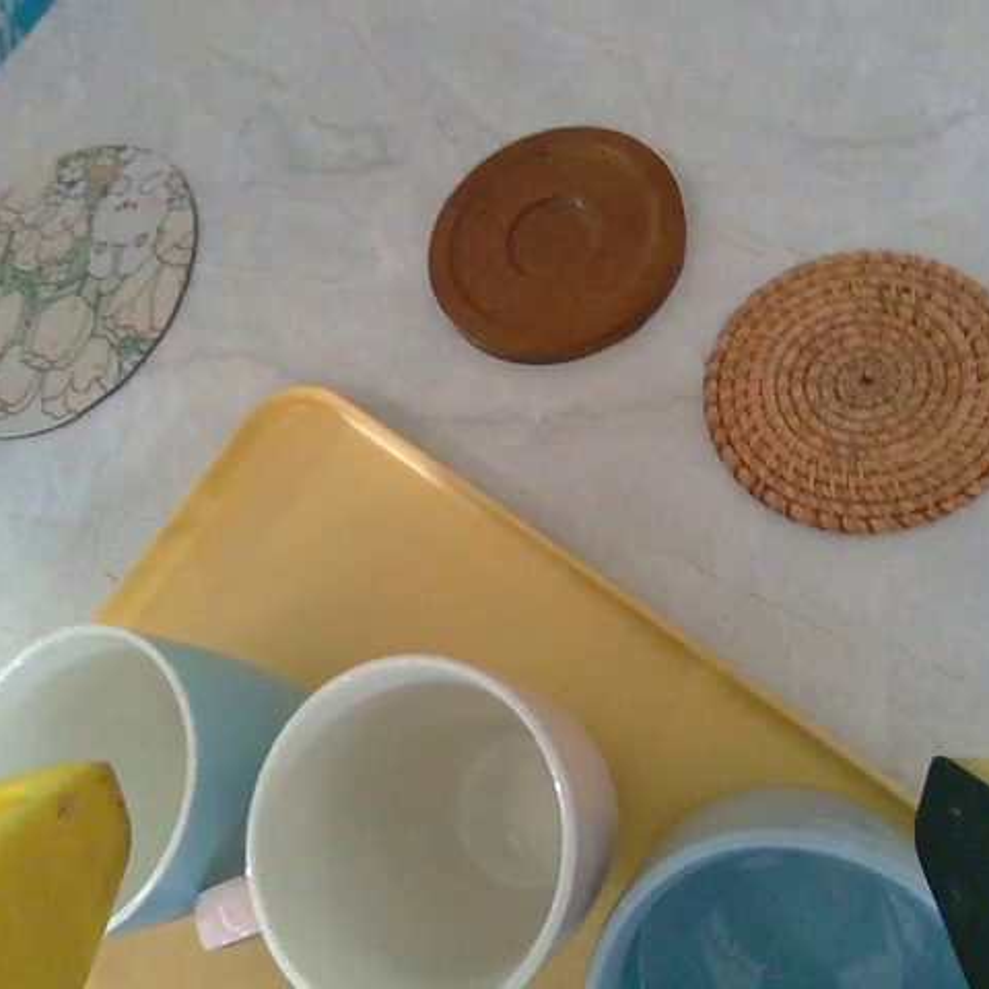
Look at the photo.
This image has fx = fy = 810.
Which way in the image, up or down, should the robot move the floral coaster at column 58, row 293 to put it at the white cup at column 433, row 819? Down
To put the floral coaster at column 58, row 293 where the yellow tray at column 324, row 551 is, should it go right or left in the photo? Right
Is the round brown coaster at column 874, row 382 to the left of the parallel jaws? No
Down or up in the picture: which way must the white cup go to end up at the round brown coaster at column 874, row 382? Up
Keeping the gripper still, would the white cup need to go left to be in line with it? No
